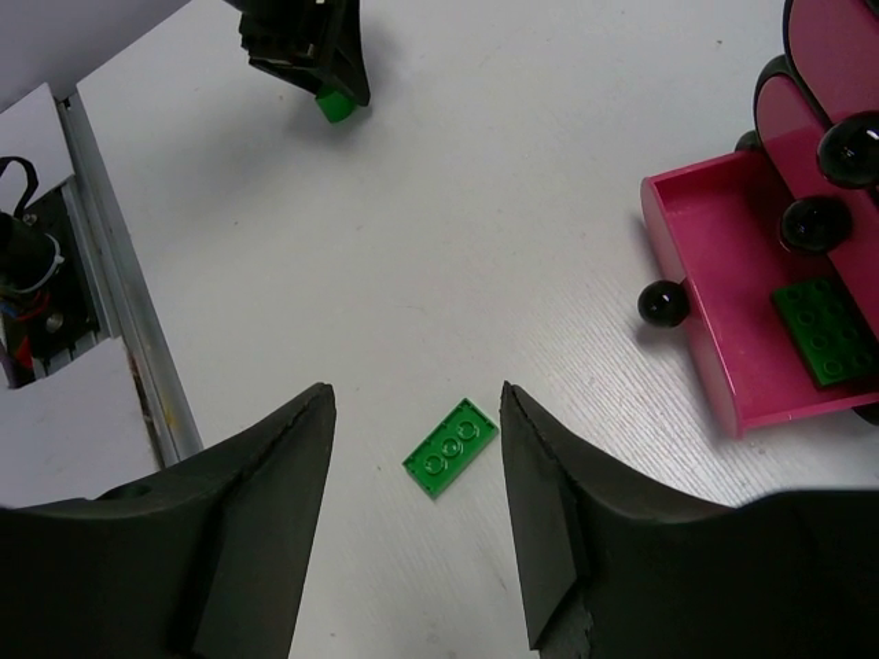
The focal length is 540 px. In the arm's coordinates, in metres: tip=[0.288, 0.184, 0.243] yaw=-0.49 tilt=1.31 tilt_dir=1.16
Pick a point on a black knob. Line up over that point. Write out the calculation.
Black knob: pixel (664, 305)
Where the gripper would land: (519, 497)
Offset right in the picture: about 0.099 m
Offset up in the picture: about 0.106 m
Picture right, in the arm's axes = (cos(yaw), sin(yaw)) = (cos(-0.49), sin(-0.49)) = (0.882, -0.471)
Picture up, in the arm's axes = (-sin(yaw), cos(yaw)) = (0.471, 0.882)
Move = offset right * picture right + offset up * picture up = 0.099 * (0.882, -0.471) + 0.106 * (0.471, 0.882) = (0.137, 0.047) m
New position = tip + move = (0.288, 0.184) + (0.137, 0.047) = (0.425, 0.231) m
Length of the move = sqrt(0.137^2 + 0.047^2) = 0.145 m
Already lined up (within 0.02 m)? 0.145 >= 0.02, so no
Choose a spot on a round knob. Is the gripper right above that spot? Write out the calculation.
Round knob: pixel (849, 144)
Where the gripper would land: (519, 497)
Offset right in the picture: about 0.157 m
Offset up in the picture: about 0.113 m
Picture right, in the arm's axes = (cos(yaw), sin(yaw)) = (cos(-0.49), sin(-0.49)) = (0.882, -0.471)
Picture up, in the arm's axes = (-sin(yaw), cos(yaw)) = (0.471, 0.882)
Move = offset right * picture right + offset up * picture up = 0.157 * (0.882, -0.471) + 0.113 * (0.471, 0.882) = (0.192, 0.026) m
New position = tip + move = (0.288, 0.184) + (0.192, 0.026) = (0.480, 0.210) m
Length of the move = sqrt(0.192^2 + 0.026^2) = 0.194 m
Lined up (within 0.02 m)? 0.194 >= 0.02, so no
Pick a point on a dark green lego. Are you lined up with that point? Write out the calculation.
Dark green lego: pixel (834, 339)
Where the gripper would land: (519, 497)
Offset right in the picture: about 0.191 m
Offset up in the picture: about 0.080 m
Picture right, in the arm's axes = (cos(yaw), sin(yaw)) = (cos(-0.49), sin(-0.49)) = (0.882, -0.471)
Picture up, in the arm's axes = (-sin(yaw), cos(yaw)) = (0.471, 0.882)
Move = offset right * picture right + offset up * picture up = 0.191 * (0.882, -0.471) + 0.080 * (0.471, 0.882) = (0.206, -0.019) m
New position = tip + move = (0.288, 0.184) + (0.206, -0.019) = (0.494, 0.165) m
Length of the move = sqrt(0.206^2 + (-0.019)^2) = 0.207 m
Lined up (within 0.02 m)? 0.207 >= 0.02, so no
